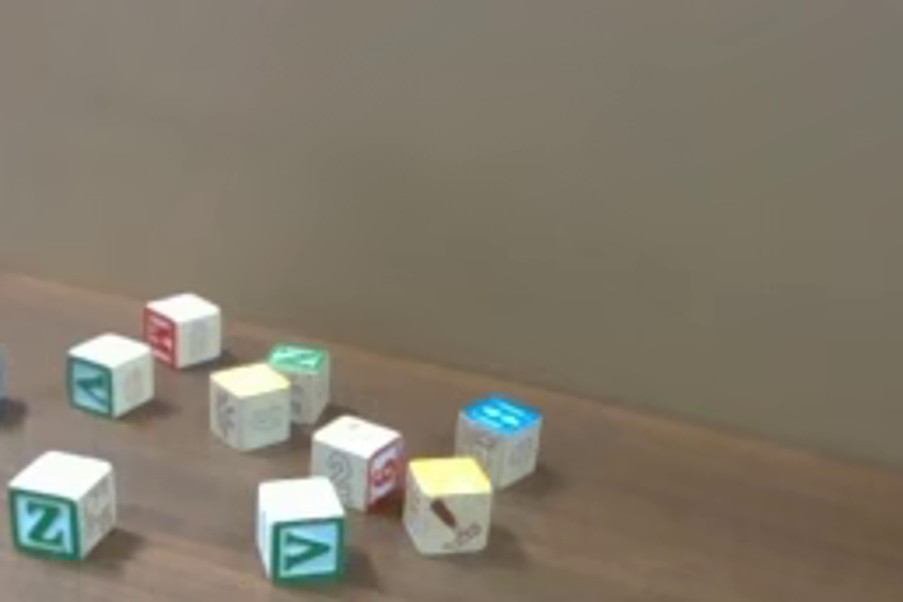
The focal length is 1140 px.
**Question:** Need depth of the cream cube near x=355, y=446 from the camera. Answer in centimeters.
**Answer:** I'd say 50.0 centimeters.

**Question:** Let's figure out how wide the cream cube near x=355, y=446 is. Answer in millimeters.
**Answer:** About 39 millimeters.

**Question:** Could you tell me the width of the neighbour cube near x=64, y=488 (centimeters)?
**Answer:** Something like 4.0 centimeters.

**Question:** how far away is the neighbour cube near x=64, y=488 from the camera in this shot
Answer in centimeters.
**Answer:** 44.2 centimeters from the camera.

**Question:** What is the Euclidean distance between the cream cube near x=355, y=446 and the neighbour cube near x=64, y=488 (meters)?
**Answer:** roughly 0.123 meters

